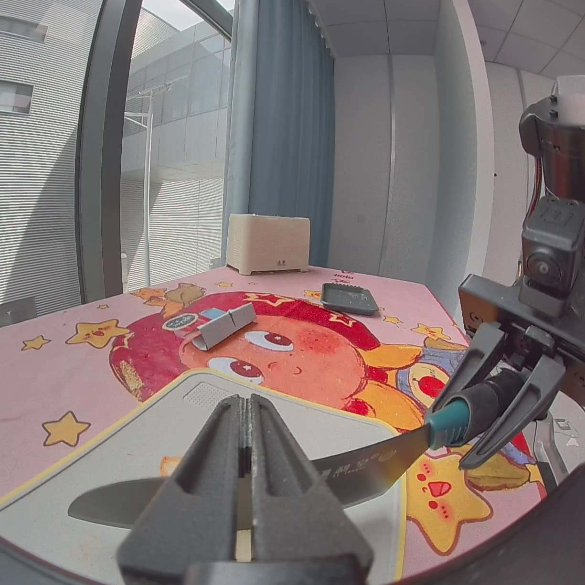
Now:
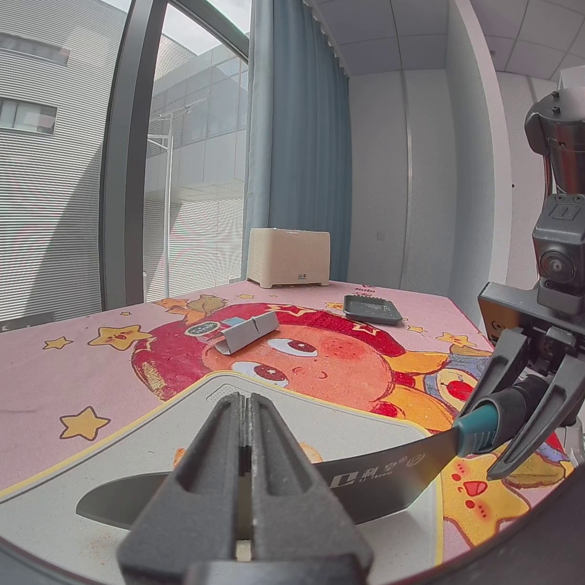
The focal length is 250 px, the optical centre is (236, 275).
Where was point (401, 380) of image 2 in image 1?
[374, 376]
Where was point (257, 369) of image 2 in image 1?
[233, 365]
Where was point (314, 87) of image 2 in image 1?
[298, 68]
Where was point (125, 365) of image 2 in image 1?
[103, 364]
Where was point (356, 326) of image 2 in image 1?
[333, 316]
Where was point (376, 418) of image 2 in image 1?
[347, 416]
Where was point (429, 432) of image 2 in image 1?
[397, 431]
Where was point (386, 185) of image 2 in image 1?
[368, 169]
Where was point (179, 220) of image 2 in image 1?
[159, 199]
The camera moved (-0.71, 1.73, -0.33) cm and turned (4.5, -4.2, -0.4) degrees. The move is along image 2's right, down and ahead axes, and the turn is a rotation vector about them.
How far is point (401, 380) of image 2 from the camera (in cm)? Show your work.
Same point in image 1: (374, 376)
Lens distortion: too large to triangulate
Depth by eye ≈ 22.3 cm
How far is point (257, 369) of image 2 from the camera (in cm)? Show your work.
Same point in image 1: (233, 365)
Lens distortion: small
Corrected for the turn = (233, 365) rotated by (-4.5, 4.2, 0.4) degrees = (251, 388)
Disparity in y = 388 − 369 = 19 px
Pixels from centre = 388 − 275 = 113 px
Depth = (focal length × move down − pixels from centre × move ahead) ÷ disparity = (250 × 1.73 − 113 × (-0.33)) ÷ 19 = (432.5 − (-37.29)) ÷ 19 = 469.79 ÷ 19 = 24.7 cm
